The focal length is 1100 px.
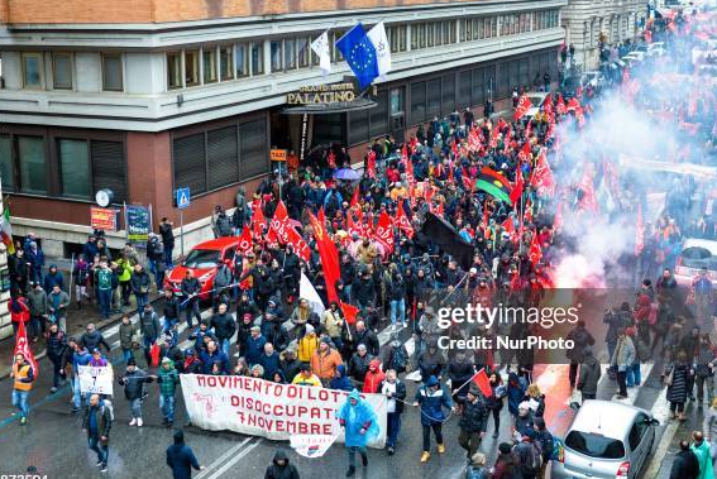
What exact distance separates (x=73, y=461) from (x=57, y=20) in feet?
56.2

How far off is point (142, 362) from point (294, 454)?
387 cm

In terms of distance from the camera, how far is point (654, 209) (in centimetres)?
3411

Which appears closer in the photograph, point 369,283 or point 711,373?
point 711,373

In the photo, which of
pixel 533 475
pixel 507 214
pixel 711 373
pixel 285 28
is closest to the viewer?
pixel 533 475

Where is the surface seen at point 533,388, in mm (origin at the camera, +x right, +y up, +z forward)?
(2703, -2311, 17124)

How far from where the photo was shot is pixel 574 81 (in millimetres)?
64629

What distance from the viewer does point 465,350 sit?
20.6 meters

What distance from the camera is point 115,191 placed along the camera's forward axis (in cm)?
3218

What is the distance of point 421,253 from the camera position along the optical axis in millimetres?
28009

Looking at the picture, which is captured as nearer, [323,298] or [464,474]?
[464,474]

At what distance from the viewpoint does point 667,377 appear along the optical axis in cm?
2183

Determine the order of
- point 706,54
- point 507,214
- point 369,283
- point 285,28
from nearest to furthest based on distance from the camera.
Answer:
point 369,283 → point 507,214 → point 285,28 → point 706,54

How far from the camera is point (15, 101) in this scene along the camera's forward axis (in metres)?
32.9

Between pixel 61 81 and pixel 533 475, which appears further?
pixel 61 81

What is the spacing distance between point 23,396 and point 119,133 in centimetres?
1350

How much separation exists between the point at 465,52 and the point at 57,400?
127 ft

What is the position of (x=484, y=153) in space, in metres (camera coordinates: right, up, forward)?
(4.48, 3.04, 39.12)

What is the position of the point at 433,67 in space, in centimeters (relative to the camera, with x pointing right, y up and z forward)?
(346, 798, 5130)

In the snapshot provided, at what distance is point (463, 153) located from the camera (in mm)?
39739

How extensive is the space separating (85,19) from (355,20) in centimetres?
1380

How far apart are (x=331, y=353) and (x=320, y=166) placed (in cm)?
2243

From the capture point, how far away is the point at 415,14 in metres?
48.1
